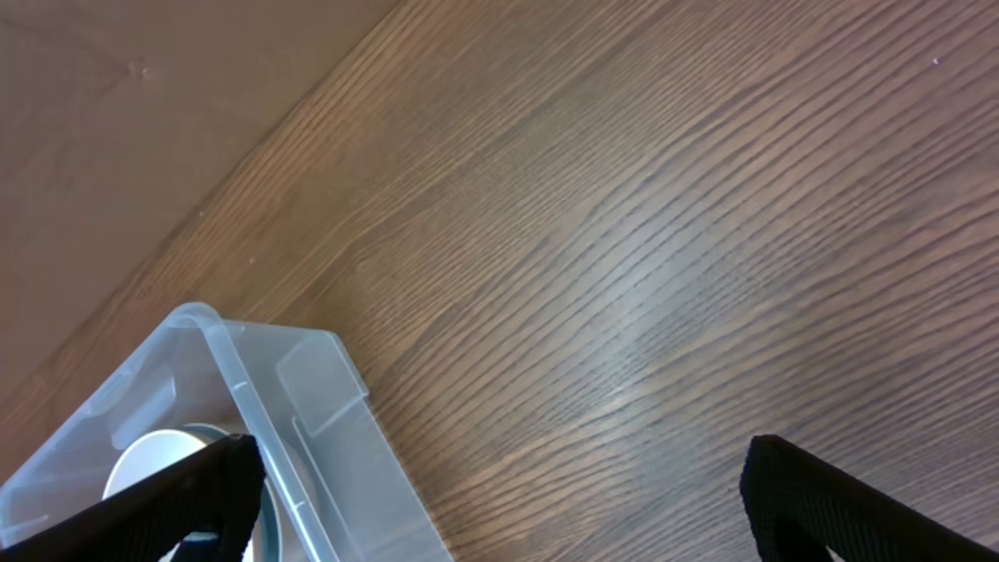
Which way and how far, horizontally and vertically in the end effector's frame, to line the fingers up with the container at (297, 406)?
16.3 cm left; 19.5 cm down.

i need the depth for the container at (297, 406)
Approximately 41.2 cm.

